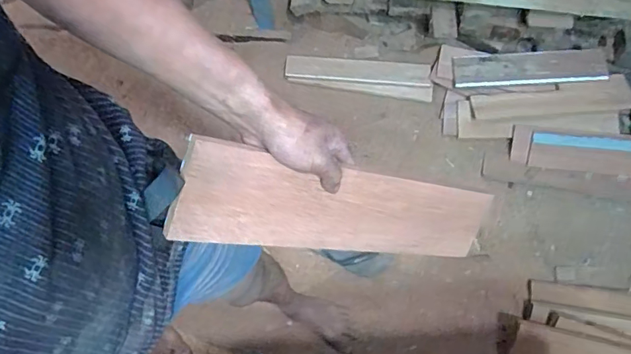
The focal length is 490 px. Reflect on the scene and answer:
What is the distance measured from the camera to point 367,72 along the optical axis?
1.543 m

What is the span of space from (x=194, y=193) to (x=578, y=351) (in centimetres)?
112.3

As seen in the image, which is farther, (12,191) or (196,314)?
(196,314)

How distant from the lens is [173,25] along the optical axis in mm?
419

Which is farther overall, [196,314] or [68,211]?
[196,314]

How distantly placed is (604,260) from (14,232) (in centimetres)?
154.2

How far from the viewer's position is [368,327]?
1.309m

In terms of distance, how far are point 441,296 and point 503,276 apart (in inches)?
7.59

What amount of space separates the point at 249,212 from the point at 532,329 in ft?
3.246

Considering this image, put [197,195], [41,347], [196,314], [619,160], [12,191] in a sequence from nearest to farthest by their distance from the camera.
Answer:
1. [12,191]
2. [41,347]
3. [197,195]
4. [196,314]
5. [619,160]

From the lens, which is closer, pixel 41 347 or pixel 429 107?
pixel 41 347

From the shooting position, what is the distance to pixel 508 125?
146.8cm

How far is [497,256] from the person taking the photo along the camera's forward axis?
4.658 ft

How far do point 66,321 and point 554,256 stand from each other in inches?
55.90

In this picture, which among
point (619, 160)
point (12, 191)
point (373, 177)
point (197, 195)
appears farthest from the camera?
point (619, 160)

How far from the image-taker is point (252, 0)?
4.879ft

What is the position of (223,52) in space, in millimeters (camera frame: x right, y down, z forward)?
(-84, -113, 441)

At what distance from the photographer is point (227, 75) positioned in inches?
17.47

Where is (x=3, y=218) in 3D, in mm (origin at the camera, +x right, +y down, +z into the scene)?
(-169, 22, 264)

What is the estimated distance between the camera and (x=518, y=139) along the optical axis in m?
1.466

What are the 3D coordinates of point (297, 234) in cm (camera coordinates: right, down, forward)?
(-1.9, 6.4, 53.8)

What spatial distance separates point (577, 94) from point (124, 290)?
1.498 meters

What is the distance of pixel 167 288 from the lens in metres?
0.516
